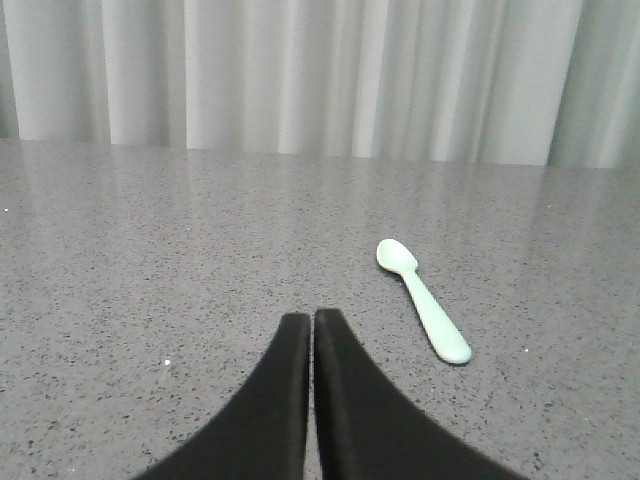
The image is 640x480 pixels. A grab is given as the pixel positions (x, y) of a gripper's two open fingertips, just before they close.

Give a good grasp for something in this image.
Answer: [[392, 296], [437, 296]]

